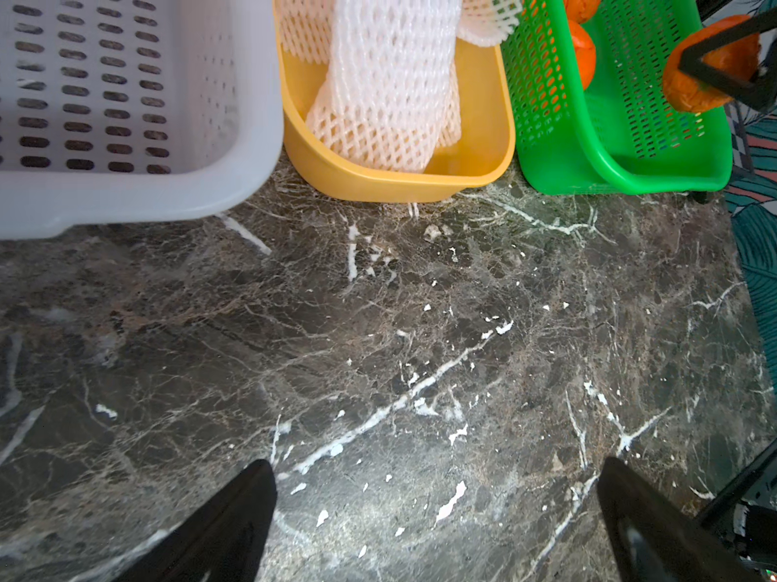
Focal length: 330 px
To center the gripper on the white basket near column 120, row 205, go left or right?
left
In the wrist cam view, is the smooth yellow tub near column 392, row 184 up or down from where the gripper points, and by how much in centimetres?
5.0 centimetres up
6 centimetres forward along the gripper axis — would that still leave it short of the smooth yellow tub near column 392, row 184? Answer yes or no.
yes
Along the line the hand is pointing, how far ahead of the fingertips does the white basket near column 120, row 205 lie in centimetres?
~3.6 centimetres
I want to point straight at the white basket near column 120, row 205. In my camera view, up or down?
up
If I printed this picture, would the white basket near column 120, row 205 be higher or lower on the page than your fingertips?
higher
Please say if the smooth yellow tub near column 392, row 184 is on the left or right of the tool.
left
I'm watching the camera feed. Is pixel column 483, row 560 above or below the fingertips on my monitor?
below
